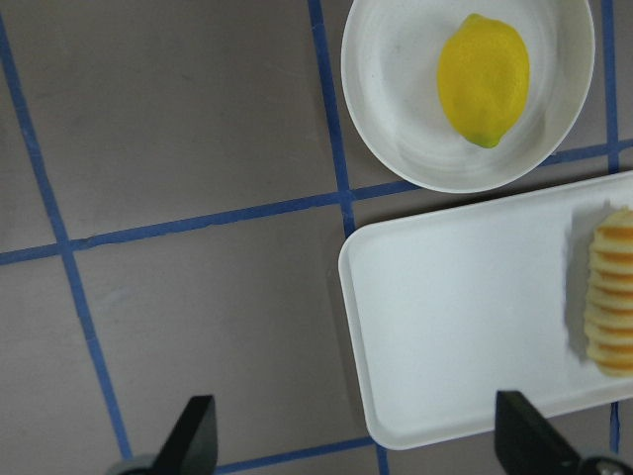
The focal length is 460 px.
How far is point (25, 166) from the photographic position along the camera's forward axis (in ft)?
1.094

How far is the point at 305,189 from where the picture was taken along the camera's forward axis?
0.351 m

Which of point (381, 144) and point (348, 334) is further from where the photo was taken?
point (348, 334)

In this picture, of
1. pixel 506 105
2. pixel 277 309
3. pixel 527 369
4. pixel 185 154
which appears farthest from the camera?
pixel 527 369

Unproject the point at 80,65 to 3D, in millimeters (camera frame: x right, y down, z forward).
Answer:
(-167, -121, 322)

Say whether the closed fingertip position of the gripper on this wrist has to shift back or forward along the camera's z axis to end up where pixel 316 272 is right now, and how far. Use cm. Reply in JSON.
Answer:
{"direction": "forward", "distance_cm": 20.6}

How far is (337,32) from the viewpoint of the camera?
33.0 cm

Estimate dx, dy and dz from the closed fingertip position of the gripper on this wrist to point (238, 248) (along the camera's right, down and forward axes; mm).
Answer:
(-74, -49, 198)

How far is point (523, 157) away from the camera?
1.156 feet

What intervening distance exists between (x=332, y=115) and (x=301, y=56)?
4.7cm

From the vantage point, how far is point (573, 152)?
1.183 ft

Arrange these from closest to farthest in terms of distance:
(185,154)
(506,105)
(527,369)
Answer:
(506,105) → (185,154) → (527,369)

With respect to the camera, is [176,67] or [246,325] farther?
[246,325]

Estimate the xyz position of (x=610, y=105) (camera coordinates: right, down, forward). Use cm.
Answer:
(22.7, -10.3, 35.5)

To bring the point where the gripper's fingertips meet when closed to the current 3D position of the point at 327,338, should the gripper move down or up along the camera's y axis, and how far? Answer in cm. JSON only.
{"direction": "down", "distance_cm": 2.6}

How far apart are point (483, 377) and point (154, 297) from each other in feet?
0.927

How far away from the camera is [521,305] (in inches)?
15.15

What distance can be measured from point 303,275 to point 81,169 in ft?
0.599

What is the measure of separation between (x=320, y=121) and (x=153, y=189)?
0.135m

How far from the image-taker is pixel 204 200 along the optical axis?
34.8 centimetres

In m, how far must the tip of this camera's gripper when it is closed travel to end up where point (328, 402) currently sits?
0.245

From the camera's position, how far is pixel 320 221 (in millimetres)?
357

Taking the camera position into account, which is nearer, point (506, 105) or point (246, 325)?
point (506, 105)

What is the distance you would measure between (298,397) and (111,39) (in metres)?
0.309

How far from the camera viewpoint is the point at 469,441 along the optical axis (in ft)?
1.350

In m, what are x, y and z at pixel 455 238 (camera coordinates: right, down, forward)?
(0.109, 0.001, 0.367)

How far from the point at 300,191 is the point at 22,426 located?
0.981 ft
